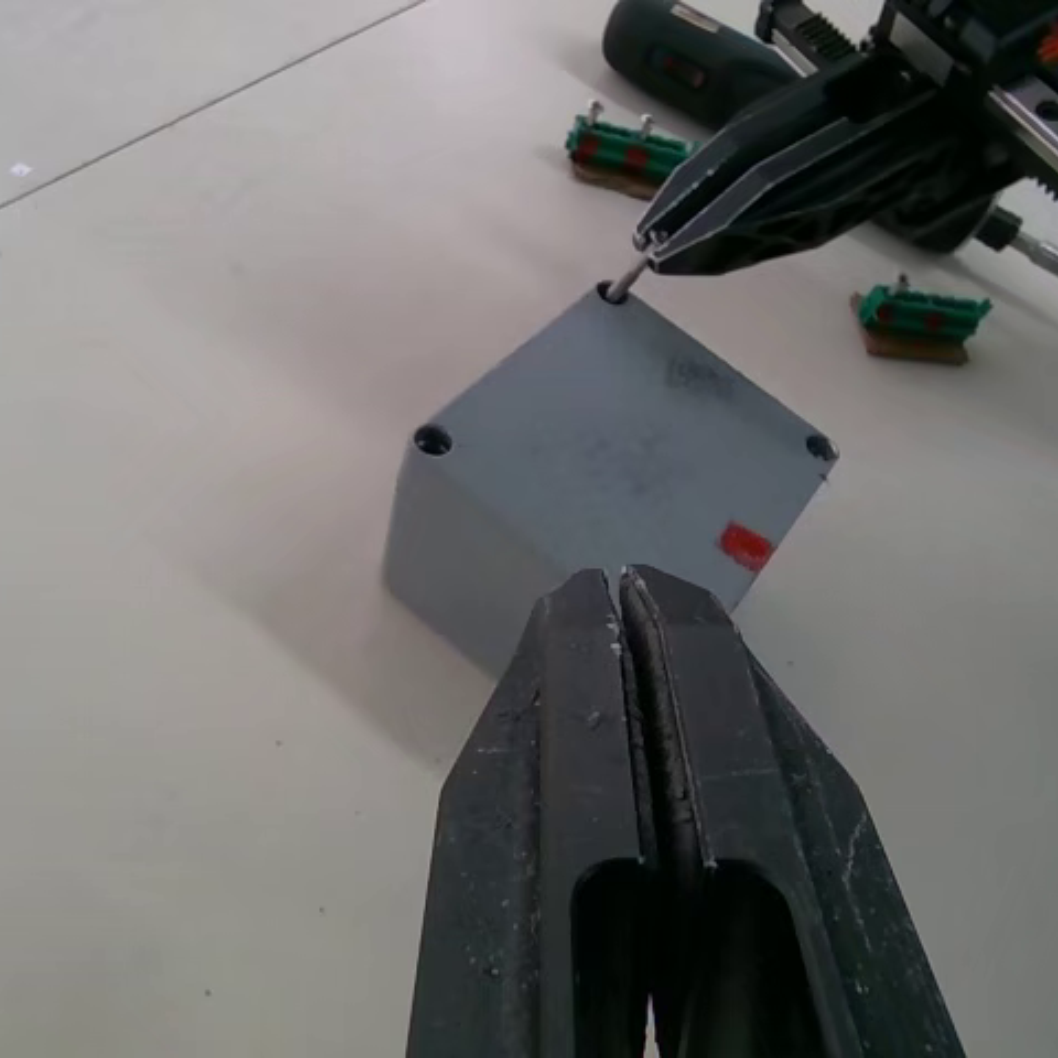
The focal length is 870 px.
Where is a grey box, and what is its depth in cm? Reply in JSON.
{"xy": [611, 446], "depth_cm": 18.6}
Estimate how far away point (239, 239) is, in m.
0.27
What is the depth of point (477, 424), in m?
0.18
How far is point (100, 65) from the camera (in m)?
0.29
